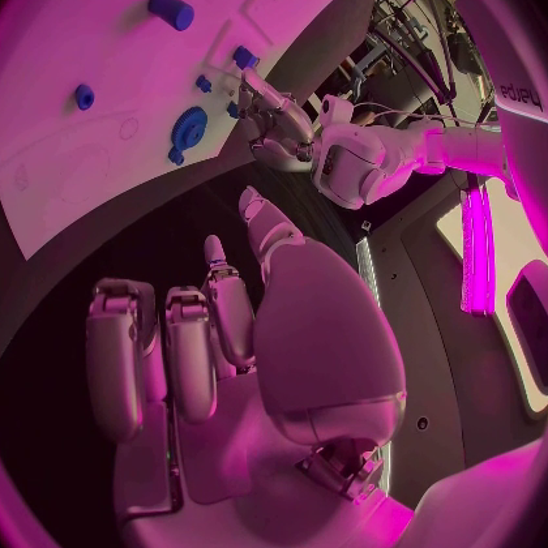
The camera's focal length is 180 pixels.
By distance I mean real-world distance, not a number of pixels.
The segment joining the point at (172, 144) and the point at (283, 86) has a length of 30.6 centimetres.
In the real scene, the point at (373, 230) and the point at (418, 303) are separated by 148.2 centimetres, point to point.
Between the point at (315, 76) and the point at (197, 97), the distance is 44.7 centimetres.
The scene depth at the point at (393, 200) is 231.6 centimetres.
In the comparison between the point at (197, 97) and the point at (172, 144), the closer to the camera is the point at (197, 97).
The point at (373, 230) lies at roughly 259.6 centimetres from the camera.
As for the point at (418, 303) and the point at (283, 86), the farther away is the point at (418, 303).
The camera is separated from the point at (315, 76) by 40.7 centimetres.
